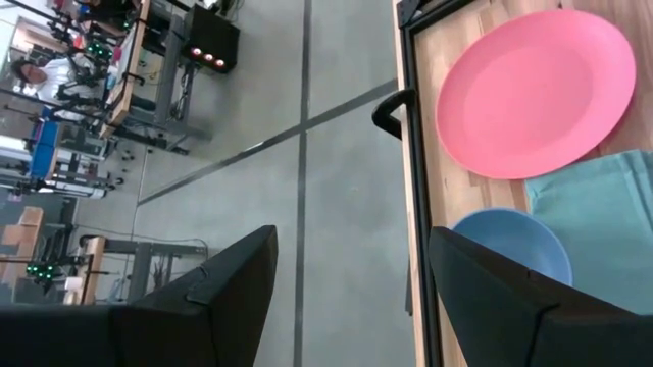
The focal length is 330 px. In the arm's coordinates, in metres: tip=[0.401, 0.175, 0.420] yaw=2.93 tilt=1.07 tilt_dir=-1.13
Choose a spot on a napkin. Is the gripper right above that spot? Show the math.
Napkin: pixel (590, 199)
Going straight down, the gripper lands at: (614, 306)
Offset right in the picture ~ 0.013 m, ignoring height (the point only appears left of the landing spot because of the viewpoint)
Offset up in the picture ~ 0.121 m
Picture right, in the arm's axes = (cos(yaw), sin(yaw)) = (cos(2.93), sin(2.93)) = (-0.978, 0.210)
Picture up, in the arm's axes = (-sin(yaw), cos(yaw)) = (-0.210, -0.978)
Move = offset right * picture right + offset up * picture up = 0.013 * (-0.978, 0.210) + 0.121 * (-0.210, -0.978) = (-0.038, -0.116) m
Target = tip + move = (0.401, 0.175) + (-0.038, -0.116) = (0.363, 0.059) m
Length of the move = sqrt((-0.038)**2 + (-0.116)**2) = 0.122 m
Lined up (within 0.02 m)? 0.122 >= 0.02, so no
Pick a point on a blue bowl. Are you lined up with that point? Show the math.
Blue bowl: pixel (504, 228)
Going straight down, the gripper lands at: (614, 306)
Offset right in the picture ~ -0.079 m
Offset up in the picture ~ 0.098 m
Picture right, in the arm's axes = (cos(yaw), sin(yaw)) = (cos(2.93), sin(2.93)) = (-0.978, 0.210)
Picture up, in the arm's axes = (-sin(yaw), cos(yaw)) = (-0.210, -0.978)
Move = offset right * picture right + offset up * picture up = -0.079 * (-0.978, 0.210) + 0.098 * (-0.210, -0.978) = (0.057, -0.112) m
Target = tip + move = (0.401, 0.175) + (0.057, -0.112) = (0.458, 0.063) m
Length of the move = sqrt(0.057**2 + (-0.112)**2) = 0.126 m
Lined up (within 0.02 m)? 0.126 >= 0.02, so no
